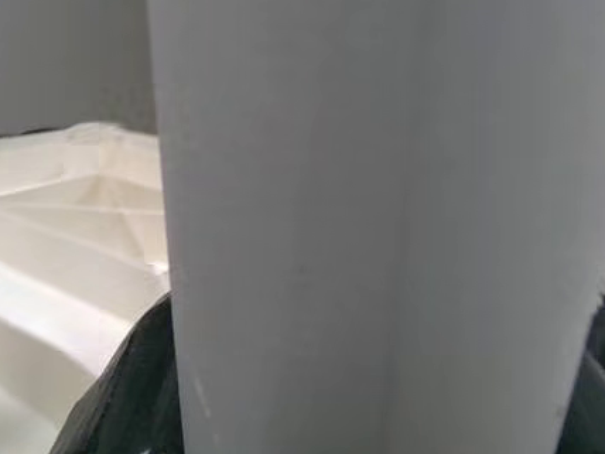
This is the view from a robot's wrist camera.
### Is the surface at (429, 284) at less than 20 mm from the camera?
no

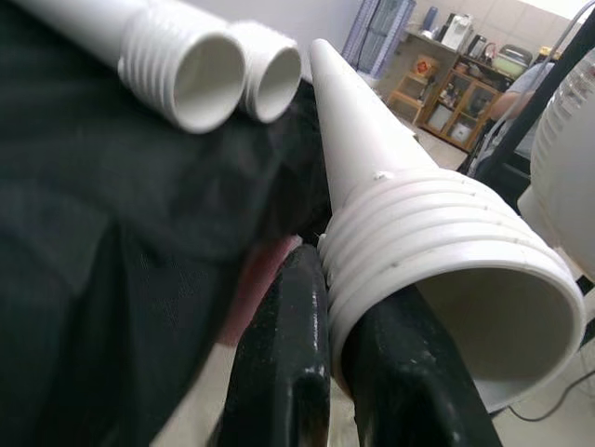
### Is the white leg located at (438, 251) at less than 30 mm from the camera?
no

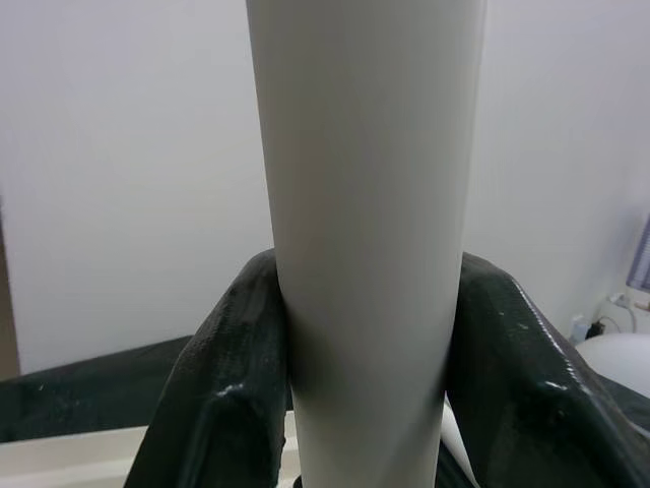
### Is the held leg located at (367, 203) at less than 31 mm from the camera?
no

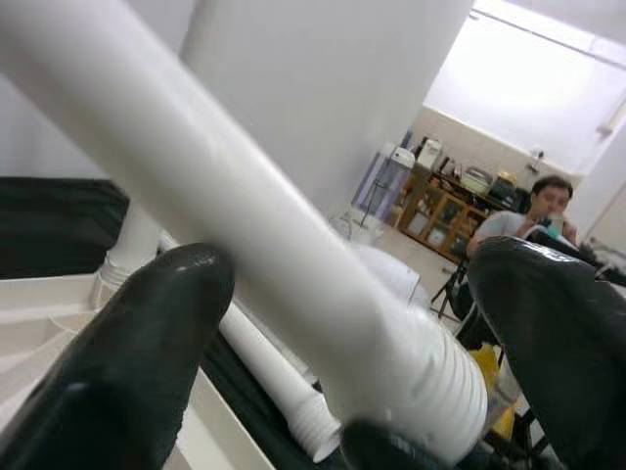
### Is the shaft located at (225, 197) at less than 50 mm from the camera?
no

